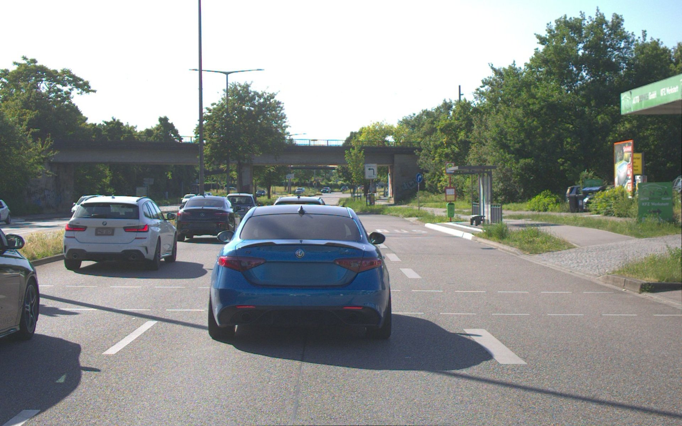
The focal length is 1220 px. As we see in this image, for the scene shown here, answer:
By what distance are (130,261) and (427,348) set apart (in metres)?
11.9

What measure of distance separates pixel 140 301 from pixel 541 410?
9.71m

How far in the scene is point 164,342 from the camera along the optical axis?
12668 millimetres

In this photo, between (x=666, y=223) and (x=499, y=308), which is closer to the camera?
(x=499, y=308)

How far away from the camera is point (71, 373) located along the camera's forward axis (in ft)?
34.2

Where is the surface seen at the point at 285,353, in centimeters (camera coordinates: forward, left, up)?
(1178, 52, -139)

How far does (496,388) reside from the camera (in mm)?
9773

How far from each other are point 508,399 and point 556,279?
554 inches

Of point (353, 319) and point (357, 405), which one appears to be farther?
point (353, 319)

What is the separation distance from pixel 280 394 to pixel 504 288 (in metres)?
12.2

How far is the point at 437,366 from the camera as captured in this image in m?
11.1

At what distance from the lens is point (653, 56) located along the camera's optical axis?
79.5 meters

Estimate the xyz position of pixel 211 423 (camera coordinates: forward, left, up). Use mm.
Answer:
(8194, 854, -1437)

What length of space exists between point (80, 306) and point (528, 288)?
27.0 feet

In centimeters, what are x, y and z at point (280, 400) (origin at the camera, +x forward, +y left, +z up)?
(916, 44, -143)

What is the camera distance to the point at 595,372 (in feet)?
35.2

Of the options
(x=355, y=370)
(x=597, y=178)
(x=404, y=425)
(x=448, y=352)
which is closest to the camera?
(x=404, y=425)

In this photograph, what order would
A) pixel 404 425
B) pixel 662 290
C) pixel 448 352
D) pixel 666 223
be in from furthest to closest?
1. pixel 666 223
2. pixel 662 290
3. pixel 448 352
4. pixel 404 425

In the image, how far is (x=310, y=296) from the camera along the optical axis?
1136 cm

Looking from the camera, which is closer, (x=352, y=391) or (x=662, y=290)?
(x=352, y=391)

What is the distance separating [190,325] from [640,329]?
529cm

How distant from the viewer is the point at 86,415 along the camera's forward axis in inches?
333

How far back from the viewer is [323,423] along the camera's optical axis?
819 cm
